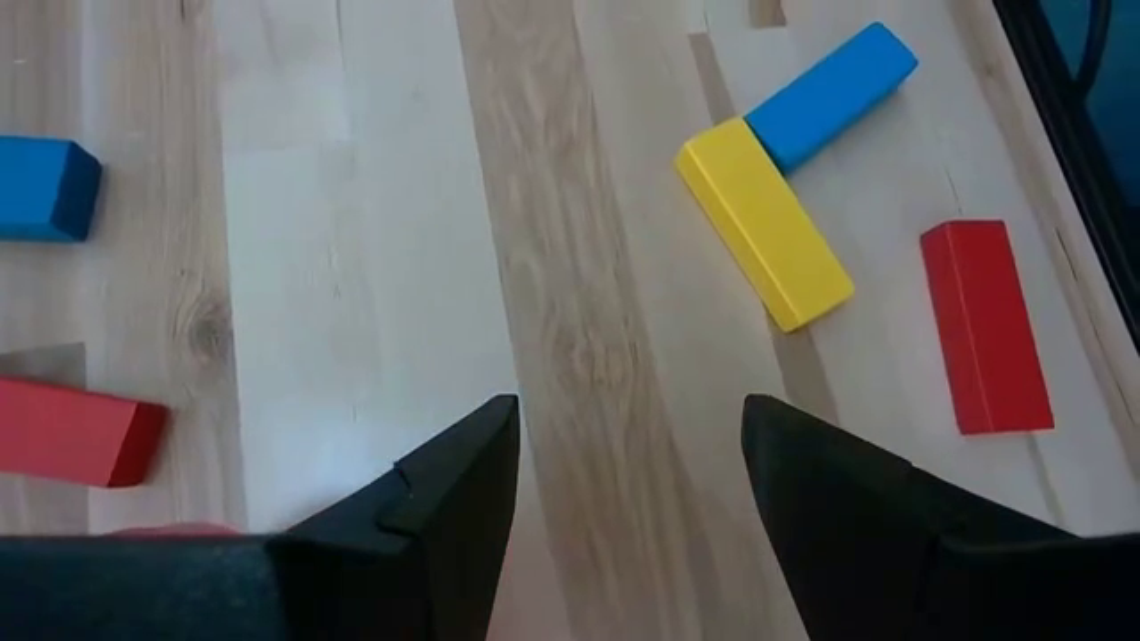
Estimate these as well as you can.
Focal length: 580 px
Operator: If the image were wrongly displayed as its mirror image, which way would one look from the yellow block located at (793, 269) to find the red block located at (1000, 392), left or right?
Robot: left
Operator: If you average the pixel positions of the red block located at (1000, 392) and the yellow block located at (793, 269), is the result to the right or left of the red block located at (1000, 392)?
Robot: left
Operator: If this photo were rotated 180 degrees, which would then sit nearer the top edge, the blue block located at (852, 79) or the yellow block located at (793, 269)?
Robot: the yellow block
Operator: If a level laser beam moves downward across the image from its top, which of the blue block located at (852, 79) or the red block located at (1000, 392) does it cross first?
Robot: the blue block
